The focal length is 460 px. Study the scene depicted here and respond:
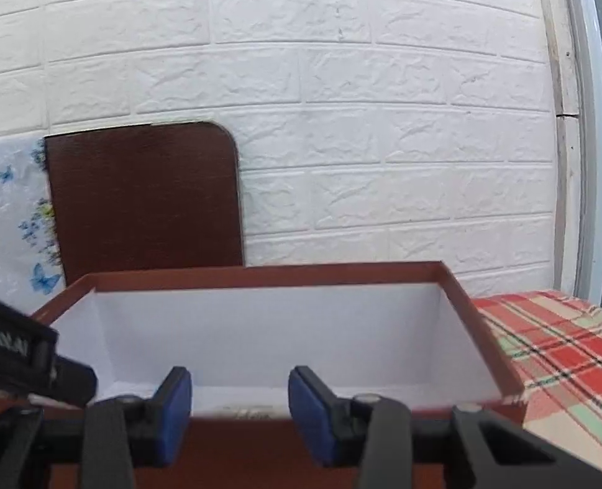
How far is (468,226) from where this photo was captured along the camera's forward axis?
1.925ft

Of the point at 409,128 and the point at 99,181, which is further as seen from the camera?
the point at 409,128

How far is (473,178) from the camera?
0.577m

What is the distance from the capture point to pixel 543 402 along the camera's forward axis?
0.318 m

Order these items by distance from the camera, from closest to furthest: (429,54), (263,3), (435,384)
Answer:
(435,384), (263,3), (429,54)

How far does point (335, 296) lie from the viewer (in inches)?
13.32

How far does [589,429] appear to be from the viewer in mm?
273

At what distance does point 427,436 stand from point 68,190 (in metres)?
0.459

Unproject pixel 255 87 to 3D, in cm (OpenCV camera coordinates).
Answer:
(-4.7, -17.5, 49.5)

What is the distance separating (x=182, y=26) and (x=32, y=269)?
318 millimetres

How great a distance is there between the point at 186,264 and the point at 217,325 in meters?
0.154

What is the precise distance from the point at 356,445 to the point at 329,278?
0.246 meters

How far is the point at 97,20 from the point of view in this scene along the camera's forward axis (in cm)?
43.9

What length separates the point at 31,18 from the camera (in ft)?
1.371

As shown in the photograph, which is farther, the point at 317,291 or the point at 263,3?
the point at 263,3

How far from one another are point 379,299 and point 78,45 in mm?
412

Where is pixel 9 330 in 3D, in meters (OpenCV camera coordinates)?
(-0.074, 0.021, 0.100)

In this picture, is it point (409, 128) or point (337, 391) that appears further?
point (409, 128)

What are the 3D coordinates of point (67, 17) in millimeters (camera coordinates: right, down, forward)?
(-253, -262, 429)

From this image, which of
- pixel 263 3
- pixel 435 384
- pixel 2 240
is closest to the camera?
pixel 435 384

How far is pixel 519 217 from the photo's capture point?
60.5cm

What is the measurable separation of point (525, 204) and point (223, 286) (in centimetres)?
47.0

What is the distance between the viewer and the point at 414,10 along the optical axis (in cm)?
52.2
